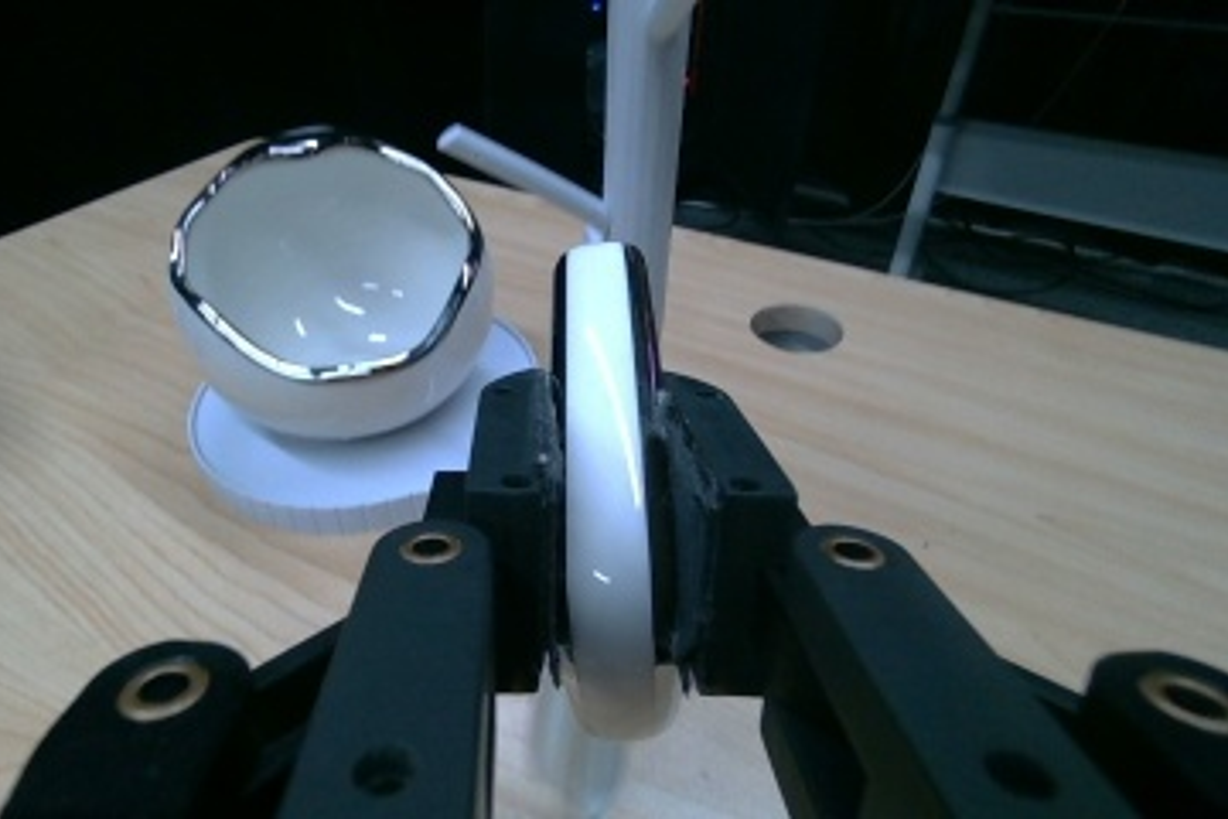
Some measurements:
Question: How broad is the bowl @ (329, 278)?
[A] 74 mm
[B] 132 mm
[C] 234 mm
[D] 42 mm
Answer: [B]

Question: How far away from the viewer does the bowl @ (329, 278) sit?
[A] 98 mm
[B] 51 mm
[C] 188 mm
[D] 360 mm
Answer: [D]

